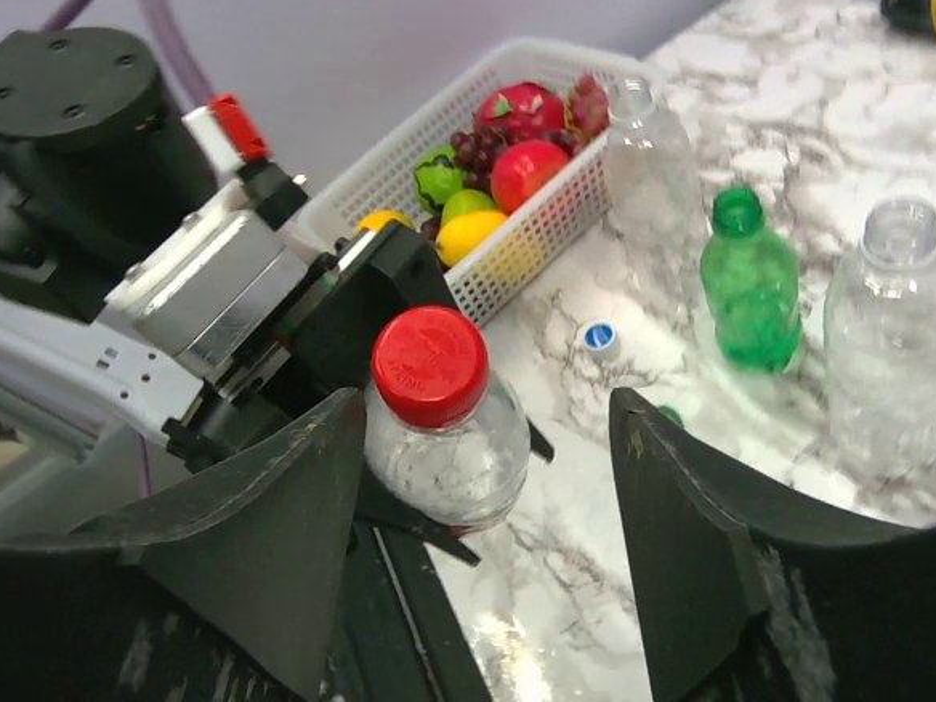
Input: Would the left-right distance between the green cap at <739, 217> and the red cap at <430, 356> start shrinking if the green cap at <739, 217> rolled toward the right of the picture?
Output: No
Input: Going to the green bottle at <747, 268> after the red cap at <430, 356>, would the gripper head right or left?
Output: Right
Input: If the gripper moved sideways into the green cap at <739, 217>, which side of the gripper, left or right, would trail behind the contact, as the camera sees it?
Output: Left
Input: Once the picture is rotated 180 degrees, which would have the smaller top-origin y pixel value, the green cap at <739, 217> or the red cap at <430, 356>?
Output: The red cap
